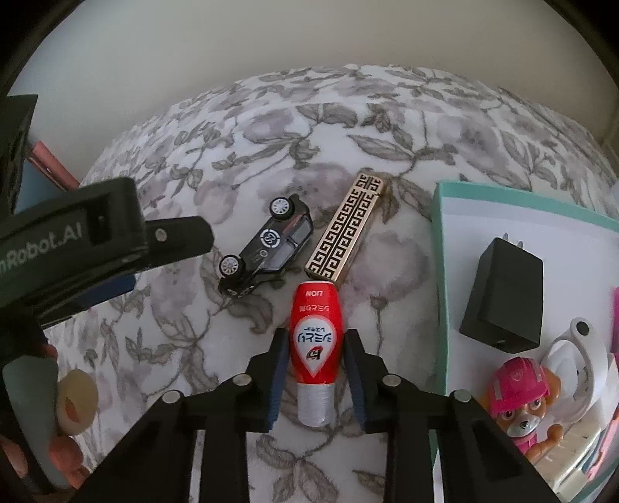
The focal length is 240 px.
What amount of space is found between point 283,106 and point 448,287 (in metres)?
0.263

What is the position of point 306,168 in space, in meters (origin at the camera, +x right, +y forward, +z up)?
(-0.006, 0.181, 0.085)

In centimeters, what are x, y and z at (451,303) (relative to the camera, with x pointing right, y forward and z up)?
(7.8, 11.7, -1.8)

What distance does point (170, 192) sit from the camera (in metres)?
0.219

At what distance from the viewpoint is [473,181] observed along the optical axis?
0.474 ft

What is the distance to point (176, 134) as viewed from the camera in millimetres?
289

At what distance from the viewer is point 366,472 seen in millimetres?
95

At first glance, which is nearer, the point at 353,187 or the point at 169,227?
the point at 169,227

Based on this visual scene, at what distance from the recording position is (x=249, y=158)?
8.04 inches

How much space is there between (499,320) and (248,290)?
138 millimetres

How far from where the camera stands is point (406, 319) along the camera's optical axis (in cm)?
12.4

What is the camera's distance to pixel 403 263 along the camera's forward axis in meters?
0.136

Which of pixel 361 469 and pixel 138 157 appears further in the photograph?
pixel 138 157

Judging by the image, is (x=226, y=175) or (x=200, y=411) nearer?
(x=200, y=411)

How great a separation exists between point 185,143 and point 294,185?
0.211m

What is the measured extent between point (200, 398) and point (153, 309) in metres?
0.136

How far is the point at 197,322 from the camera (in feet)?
0.495

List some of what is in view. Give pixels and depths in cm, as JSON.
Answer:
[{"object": "black toy car", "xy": [267, 247], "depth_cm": 12.8}, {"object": "gold patterned bar", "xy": [344, 226], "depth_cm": 13.8}, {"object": "black charger", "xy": [501, 294], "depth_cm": 8.7}, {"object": "floral blanket", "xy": [348, 127], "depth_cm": 19.2}, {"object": "teal-rimmed box", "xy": [441, 251], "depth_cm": 10.9}, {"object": "red bottle", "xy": [315, 309], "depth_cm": 11.5}]
